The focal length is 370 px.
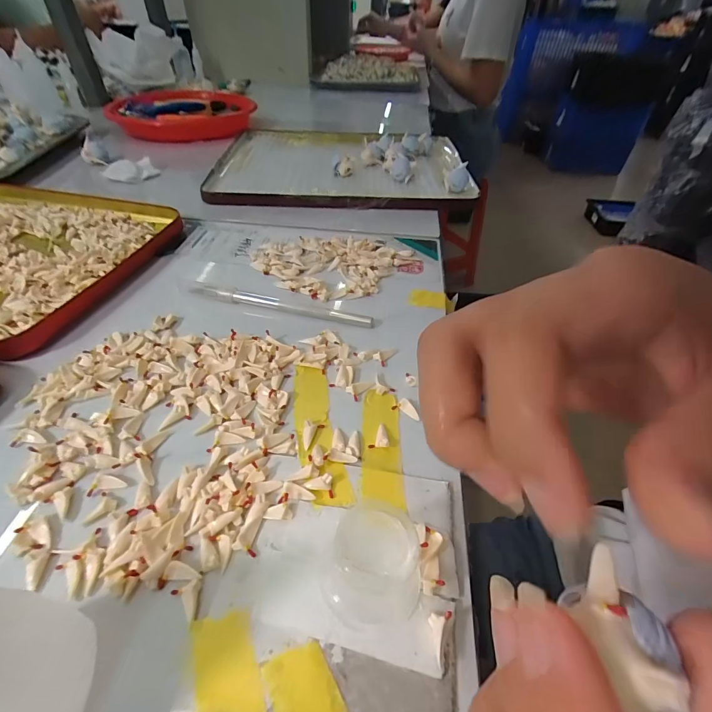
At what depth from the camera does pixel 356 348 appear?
245 mm

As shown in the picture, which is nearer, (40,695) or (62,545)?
(40,695)

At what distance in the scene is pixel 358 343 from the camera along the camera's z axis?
249 mm

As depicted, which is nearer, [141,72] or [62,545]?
[62,545]

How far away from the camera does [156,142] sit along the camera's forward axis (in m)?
0.54

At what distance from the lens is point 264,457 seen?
18.3cm

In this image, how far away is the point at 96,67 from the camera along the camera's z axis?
25.41 inches

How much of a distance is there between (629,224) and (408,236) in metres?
1.95

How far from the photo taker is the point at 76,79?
628mm

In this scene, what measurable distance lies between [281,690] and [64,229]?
399 mm

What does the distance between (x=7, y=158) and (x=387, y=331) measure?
0.51 m

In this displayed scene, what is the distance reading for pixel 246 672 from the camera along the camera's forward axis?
124mm

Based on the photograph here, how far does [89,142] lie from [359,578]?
0.57 m

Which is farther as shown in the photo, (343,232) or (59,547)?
(343,232)

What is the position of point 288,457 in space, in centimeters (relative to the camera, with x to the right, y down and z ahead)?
(-3.4, 5.1, 18.5)

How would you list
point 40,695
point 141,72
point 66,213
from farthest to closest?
point 141,72, point 66,213, point 40,695

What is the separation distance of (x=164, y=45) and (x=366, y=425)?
781mm

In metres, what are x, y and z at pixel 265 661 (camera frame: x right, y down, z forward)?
(-0.031, 0.104, 0.126)

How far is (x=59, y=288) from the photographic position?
0.27 meters

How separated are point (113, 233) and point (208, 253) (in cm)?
8.6

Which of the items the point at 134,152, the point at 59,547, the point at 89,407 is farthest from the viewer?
the point at 134,152

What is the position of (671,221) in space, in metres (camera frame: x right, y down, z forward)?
(1.303, -0.558, 1.529)

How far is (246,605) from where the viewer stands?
0.14 m
